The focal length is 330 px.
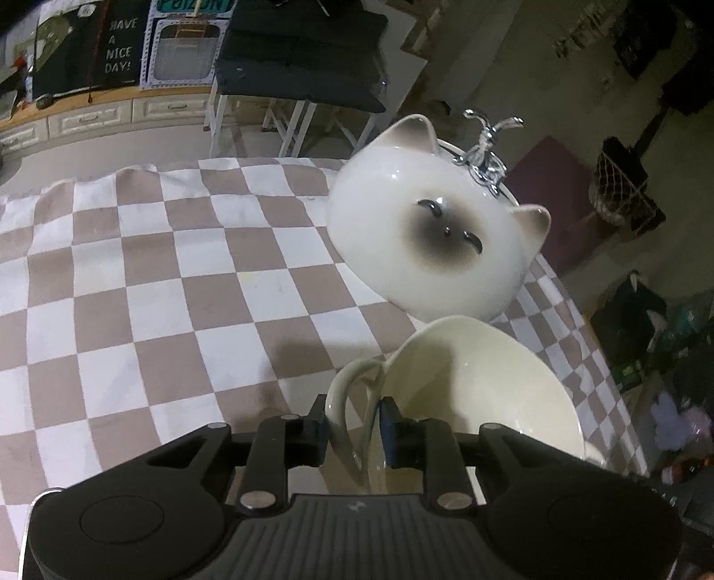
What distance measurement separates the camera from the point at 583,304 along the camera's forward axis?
176.3 cm

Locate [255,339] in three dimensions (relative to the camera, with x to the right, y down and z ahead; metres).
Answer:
(-0.056, 0.008, 0.185)

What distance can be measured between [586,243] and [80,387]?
2172mm

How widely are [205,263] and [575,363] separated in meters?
0.376

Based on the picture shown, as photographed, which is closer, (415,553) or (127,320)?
(415,553)

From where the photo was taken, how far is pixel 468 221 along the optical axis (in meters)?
0.191

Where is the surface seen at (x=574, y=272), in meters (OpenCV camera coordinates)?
(1.412, -0.338, 1.795)

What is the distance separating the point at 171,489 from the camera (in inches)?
2.27

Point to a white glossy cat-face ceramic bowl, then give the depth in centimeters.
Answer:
[429, 241], 20.3 centimeters

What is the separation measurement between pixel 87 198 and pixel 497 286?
1.004 feet

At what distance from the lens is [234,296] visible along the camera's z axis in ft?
0.633

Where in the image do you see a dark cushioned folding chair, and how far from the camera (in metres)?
(304, 58), 1.215 metres

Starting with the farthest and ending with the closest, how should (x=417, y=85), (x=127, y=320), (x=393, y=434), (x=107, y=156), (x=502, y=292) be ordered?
(x=417, y=85) → (x=107, y=156) → (x=502, y=292) → (x=127, y=320) → (x=393, y=434)

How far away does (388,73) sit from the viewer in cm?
153.2

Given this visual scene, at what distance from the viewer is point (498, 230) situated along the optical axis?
194 millimetres

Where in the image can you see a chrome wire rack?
(484,152)

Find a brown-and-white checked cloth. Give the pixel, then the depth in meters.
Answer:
[179,286], 0.180 meters

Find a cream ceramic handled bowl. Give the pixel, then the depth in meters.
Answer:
[473,393], 0.200 meters

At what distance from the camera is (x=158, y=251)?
7.23 inches

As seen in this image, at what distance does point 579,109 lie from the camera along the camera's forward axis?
1354 mm

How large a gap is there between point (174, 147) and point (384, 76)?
1222mm

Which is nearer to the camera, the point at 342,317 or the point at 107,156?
the point at 342,317
